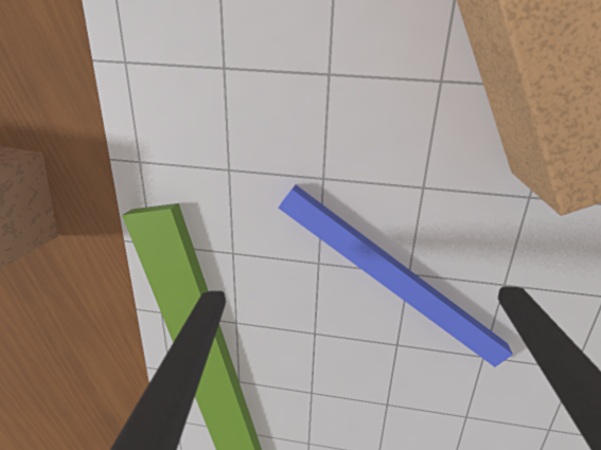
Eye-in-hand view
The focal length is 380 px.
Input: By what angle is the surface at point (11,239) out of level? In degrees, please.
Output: around 90 degrees
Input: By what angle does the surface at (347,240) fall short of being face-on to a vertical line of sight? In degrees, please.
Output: around 0 degrees
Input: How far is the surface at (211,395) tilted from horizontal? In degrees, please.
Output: around 0 degrees
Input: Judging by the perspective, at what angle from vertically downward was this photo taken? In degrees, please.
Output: around 27 degrees
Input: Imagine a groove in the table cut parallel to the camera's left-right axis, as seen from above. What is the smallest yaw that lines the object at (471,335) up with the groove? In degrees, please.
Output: around 35 degrees
